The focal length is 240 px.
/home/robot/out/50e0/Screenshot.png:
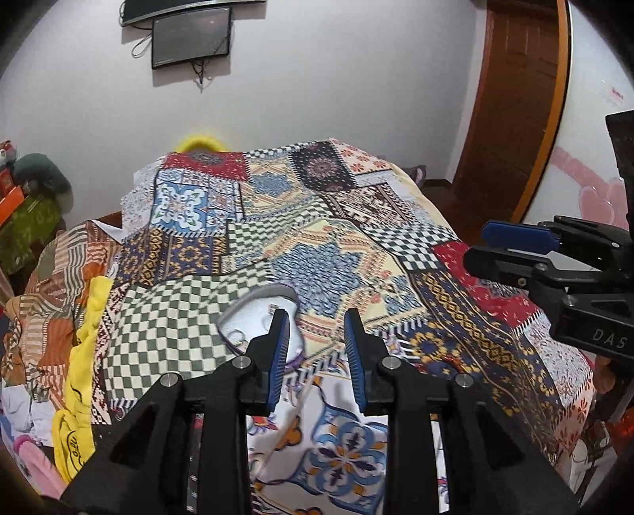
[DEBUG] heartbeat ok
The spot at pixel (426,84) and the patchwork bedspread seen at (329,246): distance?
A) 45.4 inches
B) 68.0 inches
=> B)
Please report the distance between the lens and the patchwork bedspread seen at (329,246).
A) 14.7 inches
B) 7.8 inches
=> A)
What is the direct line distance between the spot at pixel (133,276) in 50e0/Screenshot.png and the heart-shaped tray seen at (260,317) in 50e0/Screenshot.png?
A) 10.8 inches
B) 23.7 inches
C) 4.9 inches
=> A)
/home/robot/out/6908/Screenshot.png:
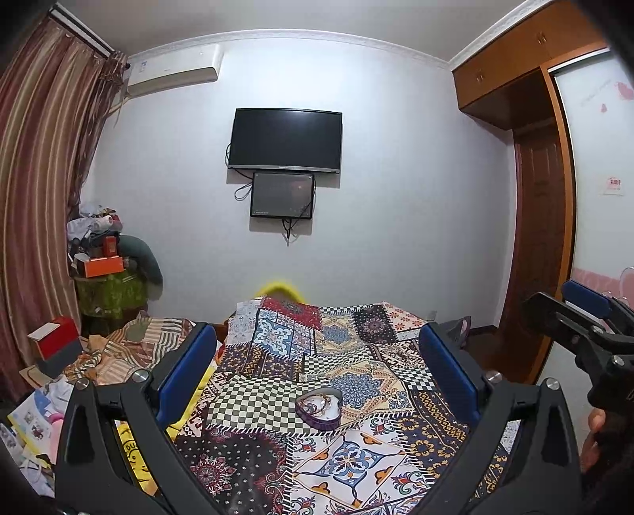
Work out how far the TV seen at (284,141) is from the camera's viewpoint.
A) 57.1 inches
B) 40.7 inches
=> A)
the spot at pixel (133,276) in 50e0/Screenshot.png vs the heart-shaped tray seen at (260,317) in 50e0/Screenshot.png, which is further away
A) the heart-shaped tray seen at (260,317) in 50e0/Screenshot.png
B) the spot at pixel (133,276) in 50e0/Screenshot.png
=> B)
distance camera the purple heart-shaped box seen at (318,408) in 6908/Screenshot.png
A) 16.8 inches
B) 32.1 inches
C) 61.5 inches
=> A)
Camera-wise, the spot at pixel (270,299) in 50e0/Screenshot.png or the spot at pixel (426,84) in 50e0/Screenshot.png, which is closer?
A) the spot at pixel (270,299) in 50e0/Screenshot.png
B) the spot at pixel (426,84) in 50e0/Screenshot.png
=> A)
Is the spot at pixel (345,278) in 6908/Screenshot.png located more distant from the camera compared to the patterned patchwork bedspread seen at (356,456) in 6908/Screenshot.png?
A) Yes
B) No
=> A)
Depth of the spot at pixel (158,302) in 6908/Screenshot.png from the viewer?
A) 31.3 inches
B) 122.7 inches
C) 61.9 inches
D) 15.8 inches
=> C)
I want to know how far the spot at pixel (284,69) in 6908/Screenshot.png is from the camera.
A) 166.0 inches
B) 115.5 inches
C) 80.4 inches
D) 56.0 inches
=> D)
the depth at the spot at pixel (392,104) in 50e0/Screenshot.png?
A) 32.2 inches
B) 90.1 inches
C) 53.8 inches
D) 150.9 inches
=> C)
